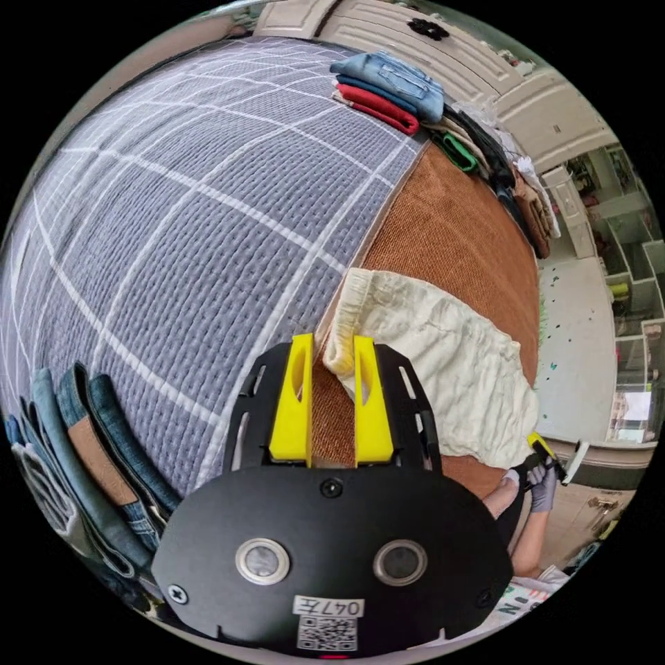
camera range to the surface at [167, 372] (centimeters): 19
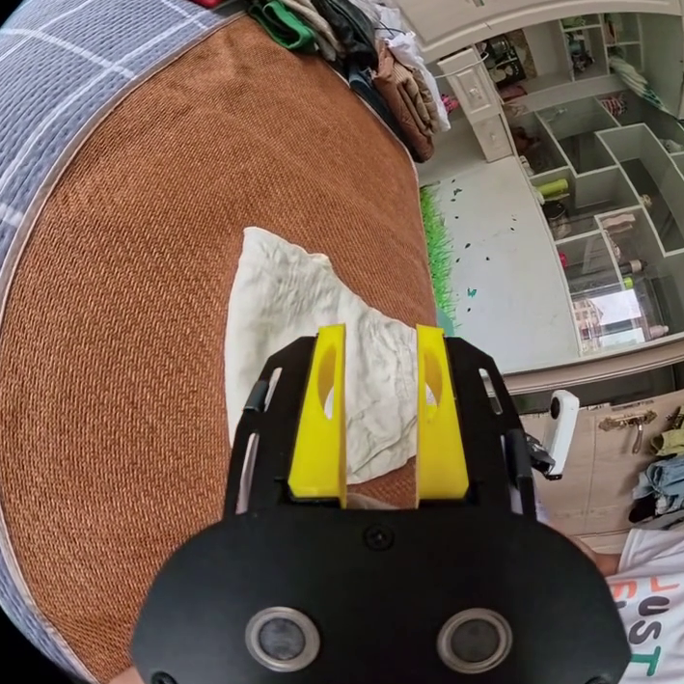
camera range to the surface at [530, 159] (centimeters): 183
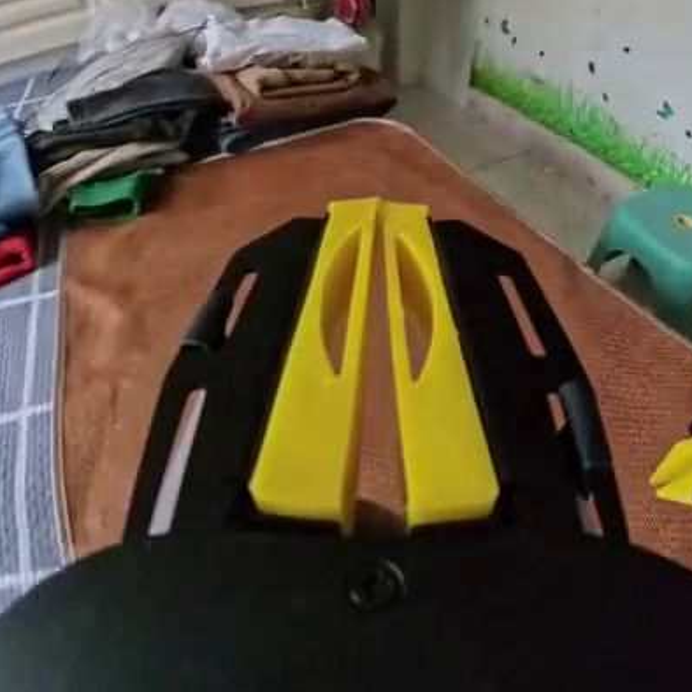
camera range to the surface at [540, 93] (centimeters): 225
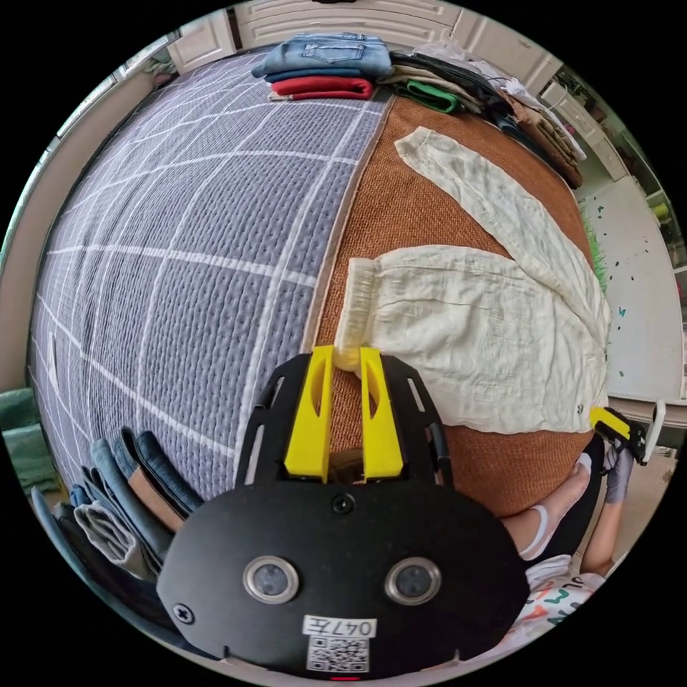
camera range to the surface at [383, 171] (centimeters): 28
